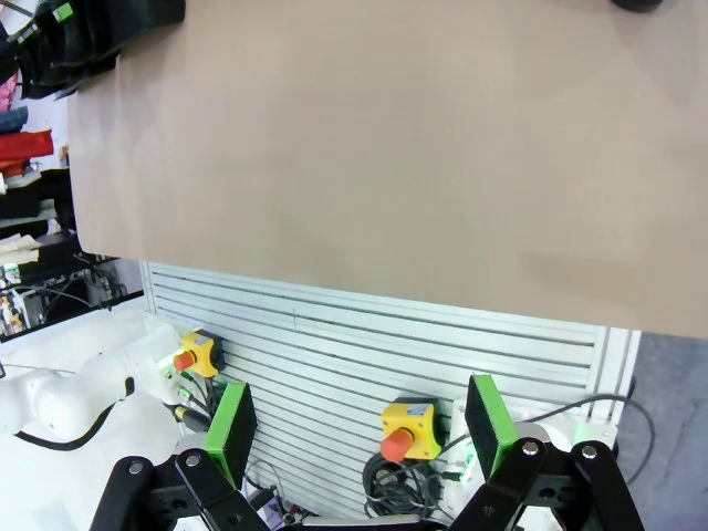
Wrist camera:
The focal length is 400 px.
Input: Of pixel [167, 249] and pixel [360, 104], which sits deeper in the scene?
A) pixel [360, 104]
B) pixel [167, 249]
Output: B
Input: Pixel [535, 190] and pixel [382, 208]: which one is nearer to the camera?
A) pixel [535, 190]
B) pixel [382, 208]
Output: A
Input: Pixel [65, 292] is how far from the camera?
A) 58.0 inches
B) 232.5 inches
C) 465.6 inches
D) 116.1 inches
Output: D
